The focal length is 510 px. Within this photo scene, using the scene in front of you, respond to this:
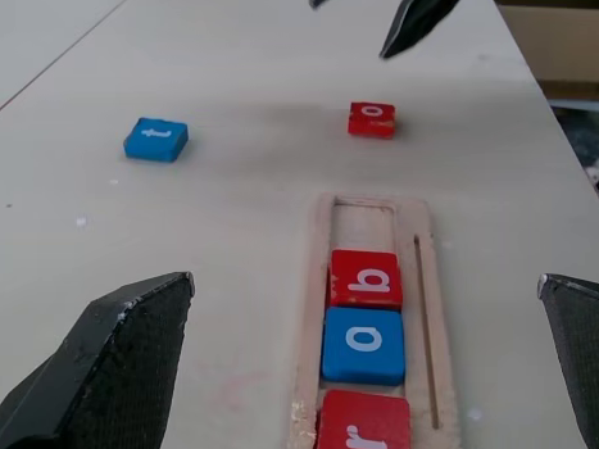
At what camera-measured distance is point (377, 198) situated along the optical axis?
0.28 metres

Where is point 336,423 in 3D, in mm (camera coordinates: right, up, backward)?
(13, -68, -167)

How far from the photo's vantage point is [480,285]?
0.23 metres

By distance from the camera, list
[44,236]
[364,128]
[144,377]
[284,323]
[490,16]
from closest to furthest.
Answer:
[144,377] → [284,323] → [44,236] → [364,128] → [490,16]

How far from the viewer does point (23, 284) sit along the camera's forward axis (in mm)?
227

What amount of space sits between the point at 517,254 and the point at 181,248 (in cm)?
16.9

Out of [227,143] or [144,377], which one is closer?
[144,377]

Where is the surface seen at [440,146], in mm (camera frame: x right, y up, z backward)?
(93, 51, -332)

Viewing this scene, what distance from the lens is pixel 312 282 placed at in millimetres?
226

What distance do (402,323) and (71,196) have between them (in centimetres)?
18.9

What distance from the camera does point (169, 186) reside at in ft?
0.94

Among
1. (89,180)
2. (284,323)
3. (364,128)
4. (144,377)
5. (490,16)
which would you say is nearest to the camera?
(144,377)

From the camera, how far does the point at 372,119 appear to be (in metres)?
0.34

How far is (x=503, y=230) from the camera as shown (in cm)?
26.7

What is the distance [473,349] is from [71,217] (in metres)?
0.21

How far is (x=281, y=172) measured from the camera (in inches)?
11.89

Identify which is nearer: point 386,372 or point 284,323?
point 386,372

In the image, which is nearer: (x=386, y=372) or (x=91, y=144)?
(x=386, y=372)

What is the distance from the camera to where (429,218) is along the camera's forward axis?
26.5 centimetres

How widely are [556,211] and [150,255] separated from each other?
22.3 centimetres

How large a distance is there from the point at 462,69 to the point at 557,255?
0.767 ft

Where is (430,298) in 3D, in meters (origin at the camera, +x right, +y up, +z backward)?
(0.058, -0.033, -0.220)

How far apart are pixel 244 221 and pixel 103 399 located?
20.2 centimetres
